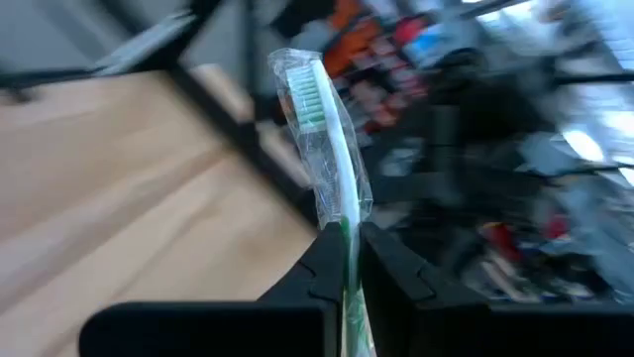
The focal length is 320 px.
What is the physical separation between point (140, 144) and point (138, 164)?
37mm

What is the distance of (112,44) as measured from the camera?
1.597 ft

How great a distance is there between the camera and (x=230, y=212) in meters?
0.45

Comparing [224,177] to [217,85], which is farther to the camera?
[217,85]

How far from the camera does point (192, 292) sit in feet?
1.10

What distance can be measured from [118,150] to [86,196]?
0.08m

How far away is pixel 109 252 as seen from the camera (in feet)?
0.97

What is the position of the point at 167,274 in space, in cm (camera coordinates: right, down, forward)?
(-15.5, 9.7, 32.6)

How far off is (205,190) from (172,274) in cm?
14.1

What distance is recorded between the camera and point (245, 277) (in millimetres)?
402

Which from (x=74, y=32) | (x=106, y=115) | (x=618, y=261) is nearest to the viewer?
(x=106, y=115)

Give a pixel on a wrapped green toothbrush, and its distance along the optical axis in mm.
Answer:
(336, 199), 110 mm

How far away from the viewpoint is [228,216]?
1.468 feet

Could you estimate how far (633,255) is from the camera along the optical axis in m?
4.06

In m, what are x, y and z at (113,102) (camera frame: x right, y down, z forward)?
(-0.272, -0.102, 0.417)

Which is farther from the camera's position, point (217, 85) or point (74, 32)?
point (217, 85)

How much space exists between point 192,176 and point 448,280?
430mm

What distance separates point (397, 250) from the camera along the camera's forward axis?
82mm
